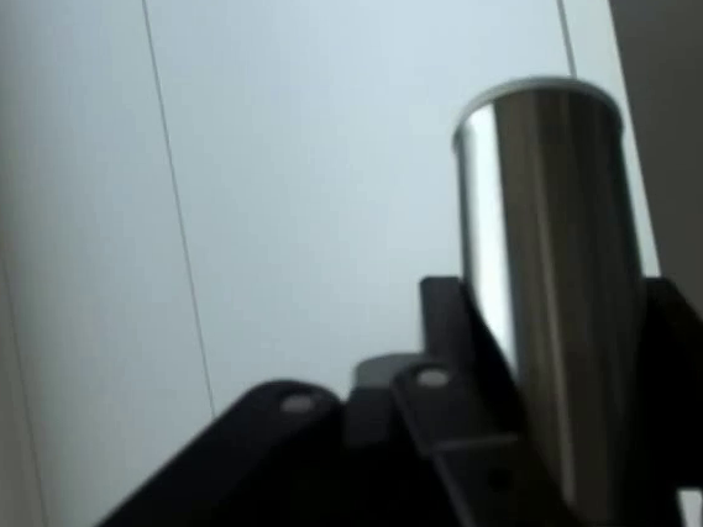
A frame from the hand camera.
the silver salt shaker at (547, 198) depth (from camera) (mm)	149
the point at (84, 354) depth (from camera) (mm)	699
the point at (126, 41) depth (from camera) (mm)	594
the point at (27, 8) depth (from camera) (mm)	704
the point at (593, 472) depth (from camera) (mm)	130
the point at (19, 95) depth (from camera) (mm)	736
